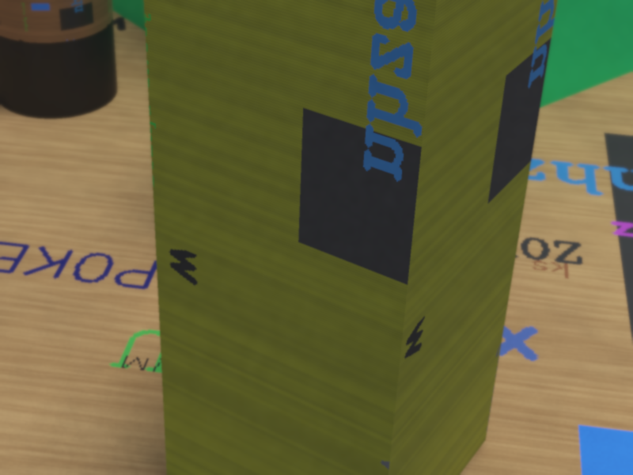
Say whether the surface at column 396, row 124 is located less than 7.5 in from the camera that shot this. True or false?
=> False.
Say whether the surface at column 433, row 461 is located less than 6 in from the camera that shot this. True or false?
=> False.
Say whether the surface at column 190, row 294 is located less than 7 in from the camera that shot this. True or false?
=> False.
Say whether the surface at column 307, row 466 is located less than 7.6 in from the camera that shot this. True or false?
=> False.
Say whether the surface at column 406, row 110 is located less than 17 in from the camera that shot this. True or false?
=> True.
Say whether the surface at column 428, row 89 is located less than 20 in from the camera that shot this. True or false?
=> True.
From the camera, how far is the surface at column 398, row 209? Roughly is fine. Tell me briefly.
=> About 10 in.
